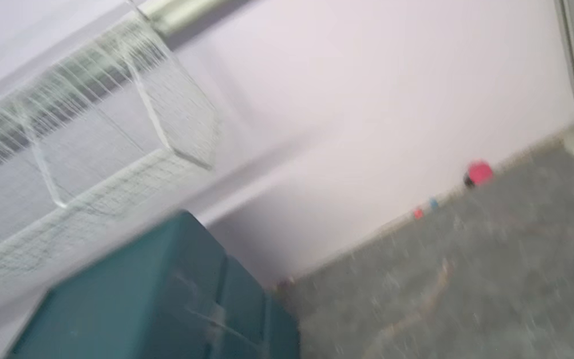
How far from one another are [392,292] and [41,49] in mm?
470

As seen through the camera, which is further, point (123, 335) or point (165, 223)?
point (165, 223)

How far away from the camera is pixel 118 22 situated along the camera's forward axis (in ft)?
1.49

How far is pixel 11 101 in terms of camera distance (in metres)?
0.49

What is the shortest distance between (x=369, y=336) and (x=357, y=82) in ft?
0.98

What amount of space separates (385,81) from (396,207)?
7.23 inches

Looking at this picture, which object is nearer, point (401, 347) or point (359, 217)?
point (401, 347)

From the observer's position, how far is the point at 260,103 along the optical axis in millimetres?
492

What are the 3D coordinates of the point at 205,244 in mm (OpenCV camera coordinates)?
(-84, 67, 466)

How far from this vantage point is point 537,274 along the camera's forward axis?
38.6 cm

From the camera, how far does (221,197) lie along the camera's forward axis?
22.00 inches

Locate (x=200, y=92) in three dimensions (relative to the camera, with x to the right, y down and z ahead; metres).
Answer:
(-0.091, -0.092, 0.470)

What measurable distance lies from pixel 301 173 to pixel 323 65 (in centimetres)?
14.1

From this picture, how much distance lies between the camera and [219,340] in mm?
406

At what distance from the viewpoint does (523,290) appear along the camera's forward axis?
15.11 inches

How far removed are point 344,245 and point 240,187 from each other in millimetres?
179

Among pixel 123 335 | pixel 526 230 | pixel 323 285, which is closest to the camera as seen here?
pixel 123 335

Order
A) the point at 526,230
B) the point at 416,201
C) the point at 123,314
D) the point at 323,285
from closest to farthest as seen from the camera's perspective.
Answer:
1. the point at 123,314
2. the point at 526,230
3. the point at 416,201
4. the point at 323,285

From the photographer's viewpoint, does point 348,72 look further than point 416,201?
No

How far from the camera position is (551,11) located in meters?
0.41

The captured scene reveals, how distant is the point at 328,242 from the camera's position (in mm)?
595

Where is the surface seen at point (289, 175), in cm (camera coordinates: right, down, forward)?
(0.9, -0.6, 54.1)

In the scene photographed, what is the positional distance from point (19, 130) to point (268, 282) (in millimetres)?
353
